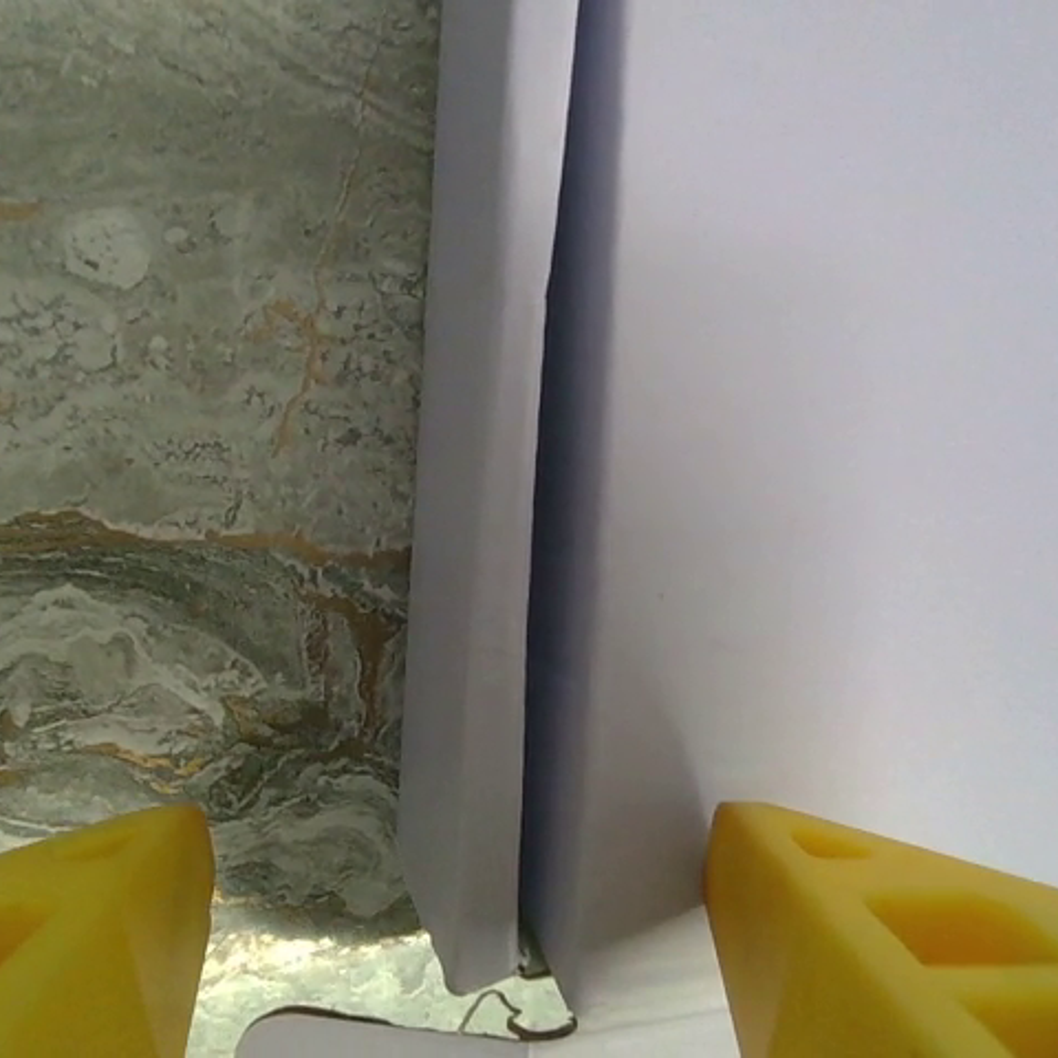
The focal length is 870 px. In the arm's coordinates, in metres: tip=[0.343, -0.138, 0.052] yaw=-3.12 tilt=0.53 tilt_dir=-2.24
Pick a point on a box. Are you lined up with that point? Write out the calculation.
Box: pixel (832, 441)
Spot straight below the gripper: (448, 845)
Error right in the image ≈ 0.045 m
Error up in the image ≈ 0.044 m
Image right, in the arm's axes = (cos(yaw), sin(yaw)) = (cos(-3.12), sin(-3.12)) = (-1.000, -0.022)
Image up, in the arm's axes = (-sin(yaw), cos(yaw)) = (0.022, -1.000)
Move = error right * image right + error up * image up = 0.045 * (-1.000, -0.022) + 0.044 * (0.022, -1.000) = (-0.044, -0.045) m
New position = tip + move = (0.343, -0.138) + (-0.044, -0.045) = (0.299, -0.183) m
Distance to move = sqrt((-0.044)^2 + (-0.045)^2) = 0.063 m
Lined up (within 0.02 m)? 0.063 >= 0.02, so no
